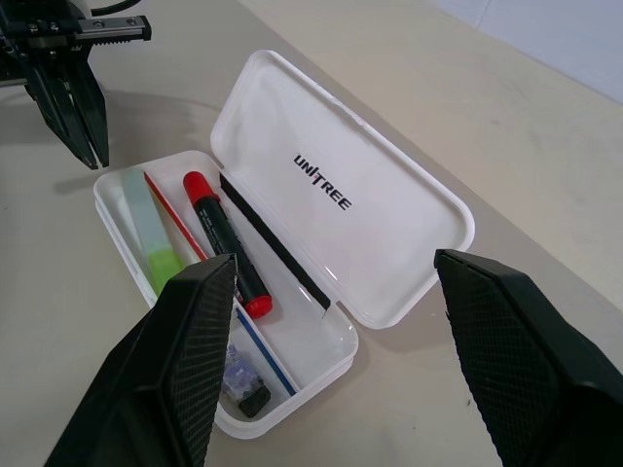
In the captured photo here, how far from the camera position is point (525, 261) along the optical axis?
309mm

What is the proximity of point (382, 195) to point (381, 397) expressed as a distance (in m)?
0.116

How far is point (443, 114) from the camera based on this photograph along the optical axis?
0.435 meters

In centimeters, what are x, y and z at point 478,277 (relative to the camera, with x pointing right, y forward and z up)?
(3.6, 8.1, -1.0)

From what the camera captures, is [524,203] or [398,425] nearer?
[398,425]

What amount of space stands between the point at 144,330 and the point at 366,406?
178 millimetres

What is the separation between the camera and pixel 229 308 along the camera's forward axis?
0.324 feet

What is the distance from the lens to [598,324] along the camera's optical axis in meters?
0.280

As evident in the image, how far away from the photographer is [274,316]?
0.778 feet

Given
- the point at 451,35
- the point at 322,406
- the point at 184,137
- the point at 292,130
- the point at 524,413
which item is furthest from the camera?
the point at 451,35

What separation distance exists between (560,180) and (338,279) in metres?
0.291

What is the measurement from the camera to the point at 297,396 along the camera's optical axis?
195 millimetres

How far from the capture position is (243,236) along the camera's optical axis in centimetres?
27.3

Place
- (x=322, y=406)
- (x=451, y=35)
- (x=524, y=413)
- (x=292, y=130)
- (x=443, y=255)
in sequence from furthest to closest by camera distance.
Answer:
(x=451, y=35), (x=292, y=130), (x=322, y=406), (x=443, y=255), (x=524, y=413)

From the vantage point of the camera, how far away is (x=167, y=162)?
11.36 inches

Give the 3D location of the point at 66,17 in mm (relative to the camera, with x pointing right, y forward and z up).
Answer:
(-139, 220, 124)

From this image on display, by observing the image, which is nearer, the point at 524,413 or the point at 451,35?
the point at 524,413

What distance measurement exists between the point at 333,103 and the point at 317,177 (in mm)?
46

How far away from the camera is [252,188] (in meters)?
0.281

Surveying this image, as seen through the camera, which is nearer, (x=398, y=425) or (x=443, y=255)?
(x=443, y=255)

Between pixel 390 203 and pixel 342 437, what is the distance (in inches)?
5.09

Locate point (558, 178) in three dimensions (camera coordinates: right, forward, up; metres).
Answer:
(0.257, 0.390, 0.055)

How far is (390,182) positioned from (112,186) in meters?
0.192
